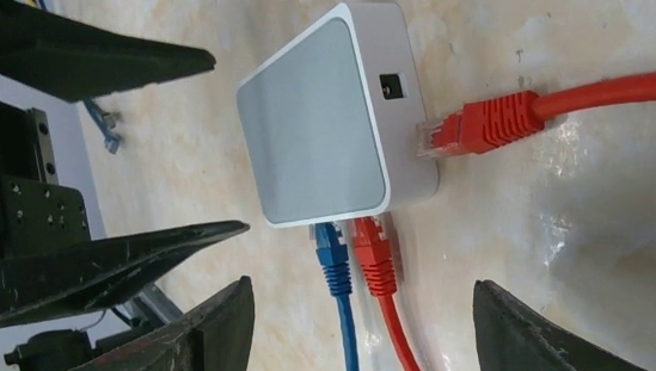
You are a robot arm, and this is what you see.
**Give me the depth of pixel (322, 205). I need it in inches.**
8.0

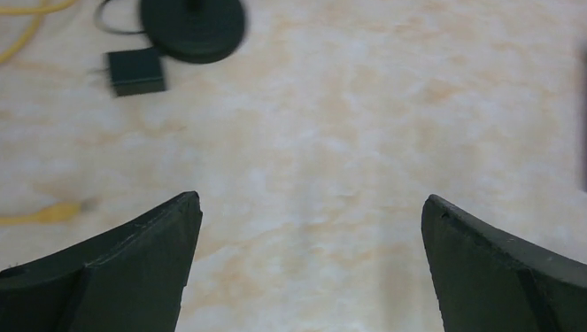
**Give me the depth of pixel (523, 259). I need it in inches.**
3.3

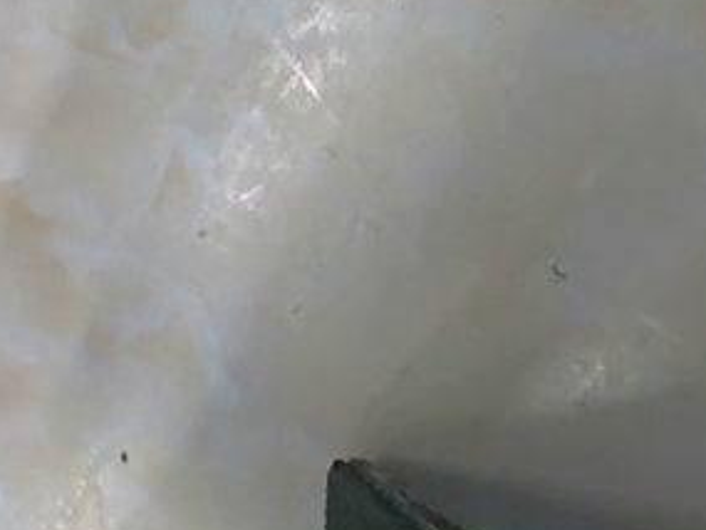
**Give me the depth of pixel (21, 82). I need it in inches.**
6.8

